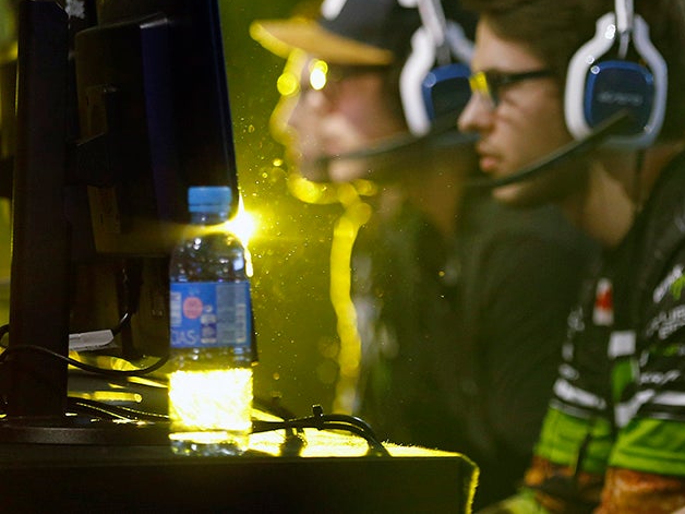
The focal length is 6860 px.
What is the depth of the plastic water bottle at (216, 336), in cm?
546.1
